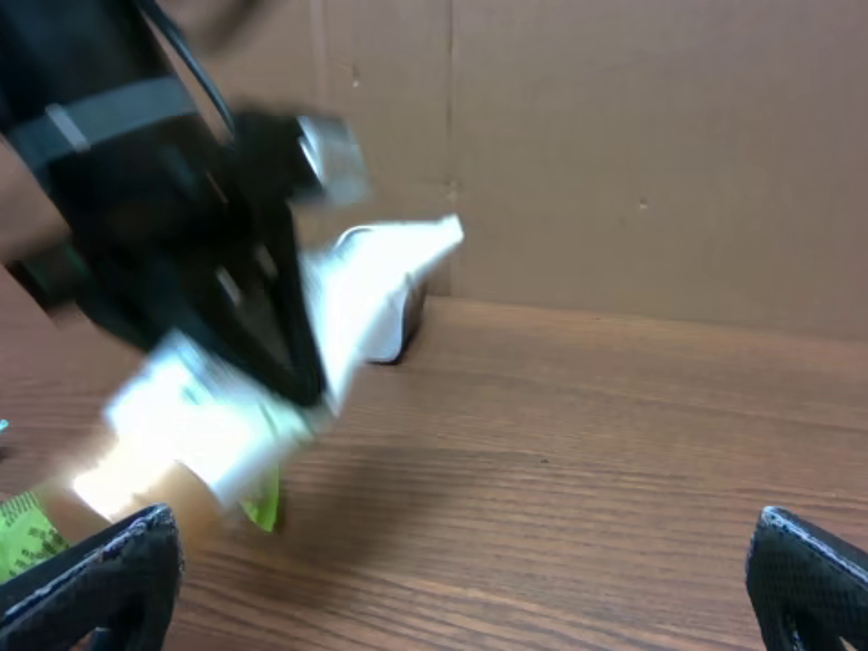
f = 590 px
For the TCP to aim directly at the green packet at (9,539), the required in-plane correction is 21.8 centimeters to the left and 13.9 centimeters down.
